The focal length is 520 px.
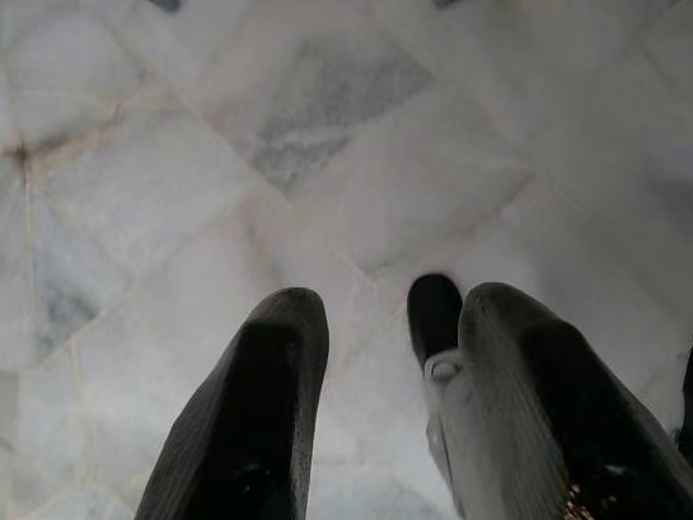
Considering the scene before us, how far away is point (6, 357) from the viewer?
74.7cm

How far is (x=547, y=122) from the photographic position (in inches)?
25.61

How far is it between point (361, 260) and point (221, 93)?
0.989ft

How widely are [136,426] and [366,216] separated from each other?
1.401 ft

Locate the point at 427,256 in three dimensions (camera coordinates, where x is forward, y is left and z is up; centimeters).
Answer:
(66.4, -10.4, 0.5)

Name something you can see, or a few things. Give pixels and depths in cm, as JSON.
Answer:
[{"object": "floor tiles", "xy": [327, 131], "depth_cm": 69.1}]

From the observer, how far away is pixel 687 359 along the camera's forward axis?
613mm

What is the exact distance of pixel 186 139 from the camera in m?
0.72

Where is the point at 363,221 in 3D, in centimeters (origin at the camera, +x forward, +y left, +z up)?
(67.8, -2.1, 5.0)

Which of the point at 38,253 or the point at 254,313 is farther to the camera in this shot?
the point at 38,253

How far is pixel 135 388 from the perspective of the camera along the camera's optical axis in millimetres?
713

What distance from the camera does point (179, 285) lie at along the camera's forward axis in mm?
711

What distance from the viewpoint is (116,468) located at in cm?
71.3

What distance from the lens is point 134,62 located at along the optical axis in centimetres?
74.8

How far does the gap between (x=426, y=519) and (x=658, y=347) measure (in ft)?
1.17

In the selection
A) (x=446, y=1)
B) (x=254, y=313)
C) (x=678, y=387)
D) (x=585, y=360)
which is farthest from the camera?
(x=446, y=1)

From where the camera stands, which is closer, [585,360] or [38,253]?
[585,360]

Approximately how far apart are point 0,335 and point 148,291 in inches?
9.36
